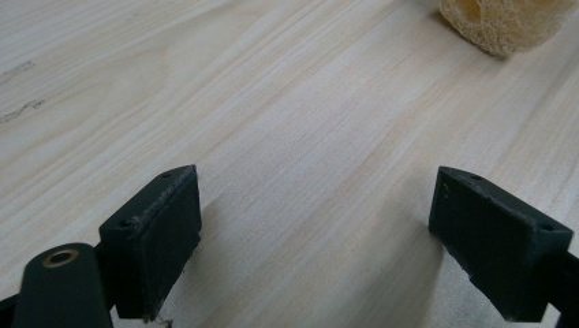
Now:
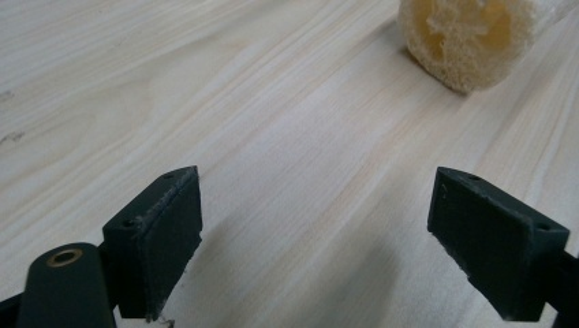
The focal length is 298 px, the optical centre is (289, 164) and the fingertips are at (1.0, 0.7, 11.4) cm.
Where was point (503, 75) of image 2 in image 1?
[552, 31]
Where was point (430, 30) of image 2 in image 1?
out of view
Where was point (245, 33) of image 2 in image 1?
[264, 0]
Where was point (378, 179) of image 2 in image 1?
[406, 147]
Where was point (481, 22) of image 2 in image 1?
out of view
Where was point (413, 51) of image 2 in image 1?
[445, 13]
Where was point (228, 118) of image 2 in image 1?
[246, 85]
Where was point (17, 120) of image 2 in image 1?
[37, 89]
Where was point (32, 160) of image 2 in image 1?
[50, 126]
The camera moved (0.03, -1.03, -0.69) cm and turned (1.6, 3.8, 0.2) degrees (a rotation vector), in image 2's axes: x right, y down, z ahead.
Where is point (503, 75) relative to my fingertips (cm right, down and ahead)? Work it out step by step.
Same point in image 1: (552, 31)
Lens distortion: small
Without the rotation = (552, 31) rotated by (-1.6, -3.8, -0.2) degrees = (516, 47)
Shift in y = 47 − 75 = -28 px
Pixels from centre = 47 − 164 = -117 px
Depth = (focal length × move down − pixels from centre × move ahead) / shift = (298 × (-1.03) − (-117) × (-0.69)) / (-28) = (-306.94 − 80.73) / (-28) = -387.67 / (-28) = 13.8 cm
Right of the camera = (x − centre x) × depth / focal length = (503 − 289) × 13.8 / 298 = 9.9 cm
Down from the camera = (y − centre y) × depth / focal length = (75 − 164) × 13.8 / 298 = -4.1 cm
From the fingertips = (right, down, depth) − fingertips = (9.9, -4.1, 13.8) − (1.0, 0.7, 11.4) = (8.9, -4.8, 2.4) cm
Between the fingers? no
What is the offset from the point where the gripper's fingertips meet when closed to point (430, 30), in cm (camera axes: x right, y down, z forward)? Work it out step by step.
Same point in image 1: out of view, so can't triangulate
Depth ≈ 14.5 cm
Right of the camera ≈ 7.0 cm
Down from the camera ≈ -6.6 cm
From the fingertips = (right, down, depth) − fingertips = (7.0, -6.6, 14.5) − (1.0, 0.7, 11.4) = (6.0, -7.3, 3.1) cm
Between the fingers? no
